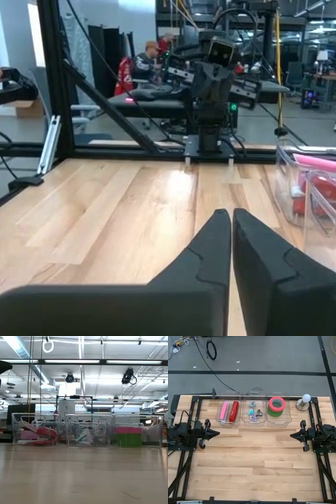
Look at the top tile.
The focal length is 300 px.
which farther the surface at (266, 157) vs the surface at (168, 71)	the surface at (266, 157)
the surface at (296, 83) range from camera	5078 millimeters
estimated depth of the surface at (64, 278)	368 millimeters
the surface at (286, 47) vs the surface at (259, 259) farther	the surface at (286, 47)
